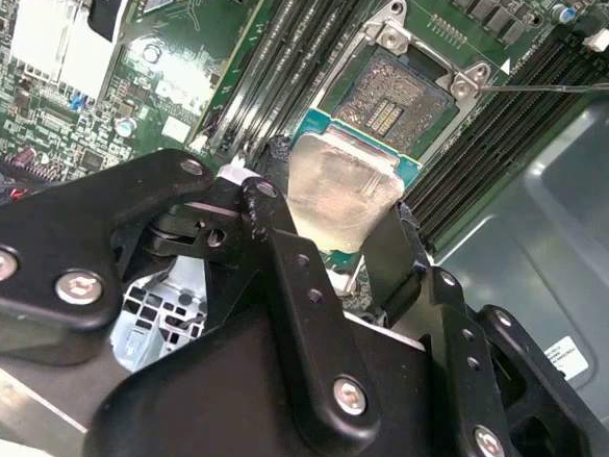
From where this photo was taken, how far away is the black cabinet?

No black cabinet in view, so I can't say.

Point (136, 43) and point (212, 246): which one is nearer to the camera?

Point (212, 246).

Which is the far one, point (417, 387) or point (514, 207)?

Point (514, 207).

